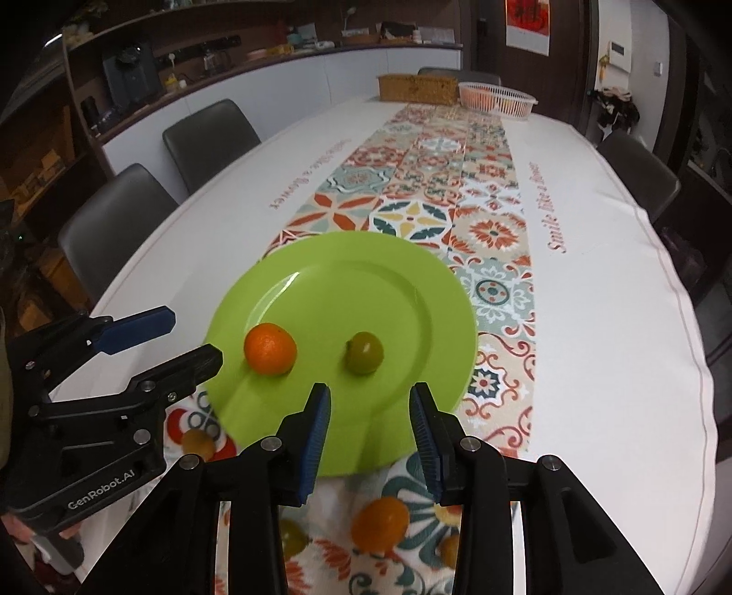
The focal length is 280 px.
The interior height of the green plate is 16 mm.
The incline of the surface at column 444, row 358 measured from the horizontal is 16°.
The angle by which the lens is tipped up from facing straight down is 40°.
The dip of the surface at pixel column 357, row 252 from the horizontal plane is 19°.
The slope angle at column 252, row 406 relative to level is 21°.
